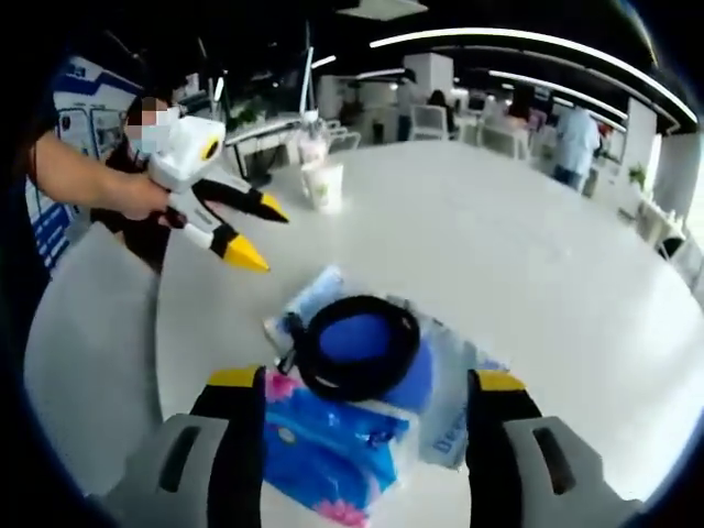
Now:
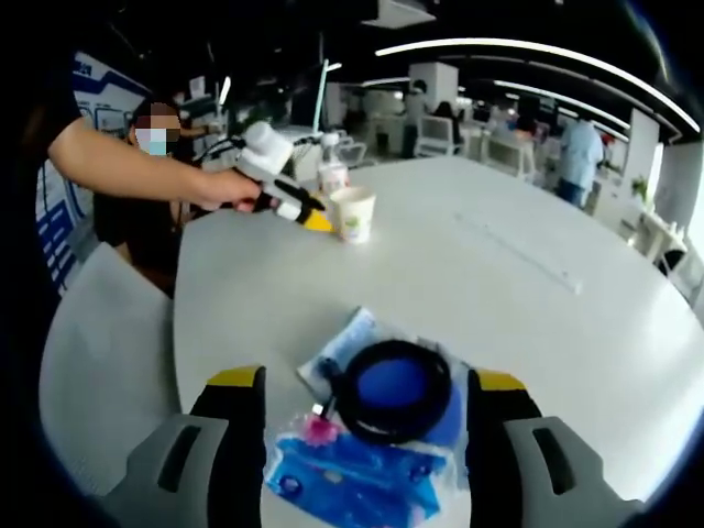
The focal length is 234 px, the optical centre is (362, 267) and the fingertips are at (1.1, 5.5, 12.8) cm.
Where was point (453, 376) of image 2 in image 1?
[423, 334]
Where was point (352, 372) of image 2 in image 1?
[315, 327]
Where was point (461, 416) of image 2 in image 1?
[431, 377]
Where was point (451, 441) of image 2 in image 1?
[418, 404]
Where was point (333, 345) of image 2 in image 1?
[299, 301]
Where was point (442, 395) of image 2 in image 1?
[408, 351]
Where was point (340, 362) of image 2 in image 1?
[304, 317]
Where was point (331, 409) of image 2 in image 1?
[289, 362]
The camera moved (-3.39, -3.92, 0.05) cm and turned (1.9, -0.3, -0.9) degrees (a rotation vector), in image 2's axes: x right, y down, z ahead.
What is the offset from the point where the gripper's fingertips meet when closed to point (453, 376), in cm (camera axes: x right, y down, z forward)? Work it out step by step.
Match in image 1: (423, 334)
Lens distortion: too large to triangulate
Depth ≈ 20.1 cm
Right of the camera ≈ 9.0 cm
Down from the camera ≈ 10.9 cm
Offset = (right, down, depth) − fingertips = (9.0, 10.9, 20.1) − (1.1, 5.5, 12.8) = (7.9, 5.4, 7.3) cm
Between the fingers? no
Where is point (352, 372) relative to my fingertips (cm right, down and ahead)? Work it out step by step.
Match in image 1: (315, 327)
Lens distortion: too large to triangulate
Depth ≈ 20.6 cm
Right of the camera ≈ -1.0 cm
Down from the camera ≈ 10.0 cm
Offset = (right, down, depth) − fingertips = (-1.0, 10.0, 20.6) − (1.1, 5.5, 12.8) = (-2.1, 4.5, 7.8) cm
Between the fingers? no
